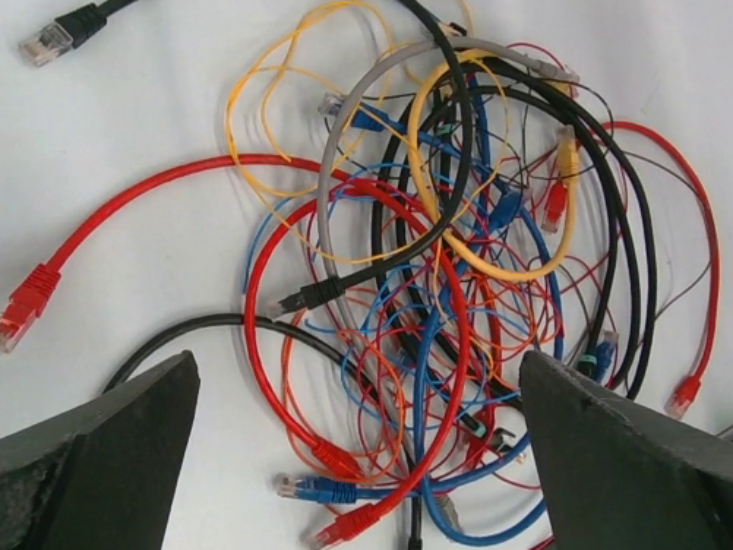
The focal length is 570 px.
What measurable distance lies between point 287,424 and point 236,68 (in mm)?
201

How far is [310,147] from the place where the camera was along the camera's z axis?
0.34 meters

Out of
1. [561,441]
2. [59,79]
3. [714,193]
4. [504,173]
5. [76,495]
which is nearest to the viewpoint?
[76,495]

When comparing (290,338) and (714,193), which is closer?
(290,338)

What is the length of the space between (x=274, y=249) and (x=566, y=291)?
0.774 ft

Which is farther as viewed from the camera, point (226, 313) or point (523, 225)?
point (523, 225)

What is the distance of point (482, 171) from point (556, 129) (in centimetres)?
9.6

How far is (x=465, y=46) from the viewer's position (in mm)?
382

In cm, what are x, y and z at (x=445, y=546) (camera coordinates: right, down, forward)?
(5.0, 17.3, 35.7)

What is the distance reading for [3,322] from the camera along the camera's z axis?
23.8 centimetres

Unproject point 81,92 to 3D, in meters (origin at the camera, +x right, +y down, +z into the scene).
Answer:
(-0.142, -0.090, 0.285)

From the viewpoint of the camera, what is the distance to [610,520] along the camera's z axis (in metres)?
0.10

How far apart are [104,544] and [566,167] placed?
0.40 meters

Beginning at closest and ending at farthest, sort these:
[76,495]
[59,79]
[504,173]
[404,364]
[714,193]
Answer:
[76,495]
[59,79]
[404,364]
[504,173]
[714,193]

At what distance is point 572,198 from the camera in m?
0.42

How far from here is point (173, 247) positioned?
29.8 cm

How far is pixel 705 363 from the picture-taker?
49.6cm

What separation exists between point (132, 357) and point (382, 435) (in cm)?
15.1

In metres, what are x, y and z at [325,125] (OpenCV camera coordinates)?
(-0.025, -0.091, 0.350)

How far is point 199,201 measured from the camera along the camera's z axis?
0.31 metres

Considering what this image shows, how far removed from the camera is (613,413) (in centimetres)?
9.9

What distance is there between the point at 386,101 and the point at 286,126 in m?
0.07

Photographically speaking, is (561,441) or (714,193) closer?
(561,441)
